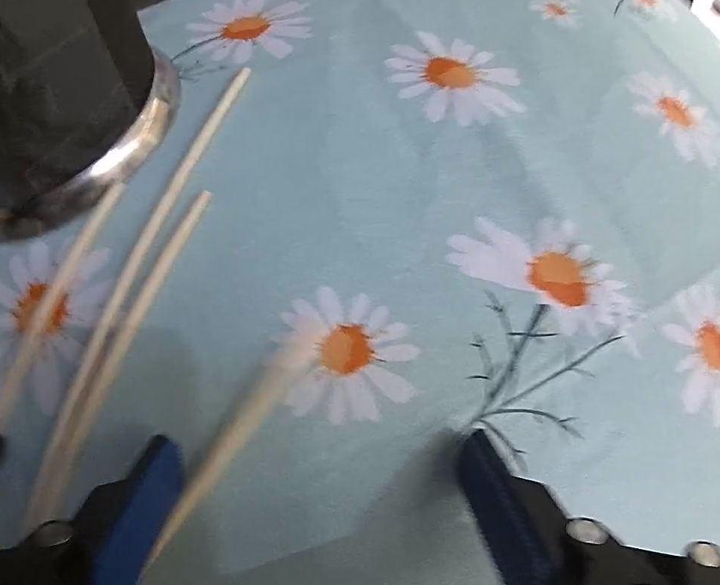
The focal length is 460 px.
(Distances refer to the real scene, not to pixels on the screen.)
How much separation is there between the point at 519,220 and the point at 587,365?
0.054m

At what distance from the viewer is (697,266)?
6.06 inches

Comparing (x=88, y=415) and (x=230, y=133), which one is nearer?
(x=88, y=415)

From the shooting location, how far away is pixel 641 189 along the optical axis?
167 millimetres

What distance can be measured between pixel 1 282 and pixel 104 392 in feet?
0.222

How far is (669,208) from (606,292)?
0.062m

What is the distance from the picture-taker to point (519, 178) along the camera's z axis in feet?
0.532

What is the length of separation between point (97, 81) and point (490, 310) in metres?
0.148

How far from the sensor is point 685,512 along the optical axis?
11.5 cm

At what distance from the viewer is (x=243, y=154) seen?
16.0 centimetres

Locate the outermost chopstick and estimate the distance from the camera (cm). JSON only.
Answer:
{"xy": [233, 433], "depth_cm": 12.1}

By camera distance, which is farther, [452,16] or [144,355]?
[452,16]

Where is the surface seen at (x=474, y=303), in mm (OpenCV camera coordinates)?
(35, 3, 141)

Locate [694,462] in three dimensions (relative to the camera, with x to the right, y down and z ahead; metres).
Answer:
(0.119, 0.056, 0.122)

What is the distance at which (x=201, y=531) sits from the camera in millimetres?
108

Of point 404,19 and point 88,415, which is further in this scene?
point 404,19

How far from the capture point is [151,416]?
120mm

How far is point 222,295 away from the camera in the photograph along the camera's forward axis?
0.137 meters
